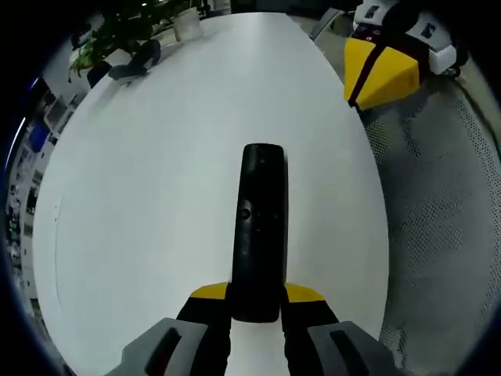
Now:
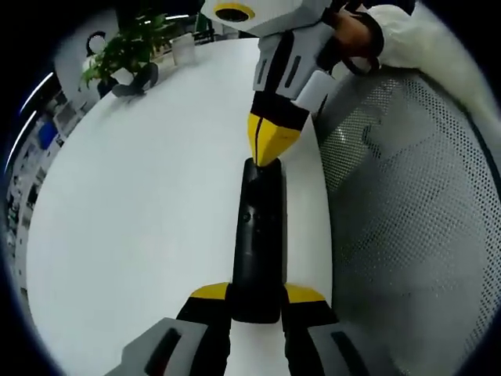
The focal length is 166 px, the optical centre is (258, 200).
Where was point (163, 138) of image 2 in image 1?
[186, 123]
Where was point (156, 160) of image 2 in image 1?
[183, 151]
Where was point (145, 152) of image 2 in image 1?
[164, 141]
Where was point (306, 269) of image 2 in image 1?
[366, 261]
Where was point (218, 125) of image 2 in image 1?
[254, 107]
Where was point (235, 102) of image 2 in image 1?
[264, 80]
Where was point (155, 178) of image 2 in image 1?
[188, 175]
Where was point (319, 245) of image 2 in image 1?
[375, 238]
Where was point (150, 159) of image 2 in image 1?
[175, 150]
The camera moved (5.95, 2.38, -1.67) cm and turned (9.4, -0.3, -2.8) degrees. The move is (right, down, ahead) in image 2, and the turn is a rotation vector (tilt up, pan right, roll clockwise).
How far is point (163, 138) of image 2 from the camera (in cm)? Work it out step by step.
In image 1: (186, 123)
Lens distortion: too large to triangulate
Estimated depth ≈ 21.5 cm
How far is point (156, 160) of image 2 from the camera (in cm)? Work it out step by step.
In image 1: (183, 151)
Lens distortion: too large to triangulate
Estimated depth ≈ 19.3 cm
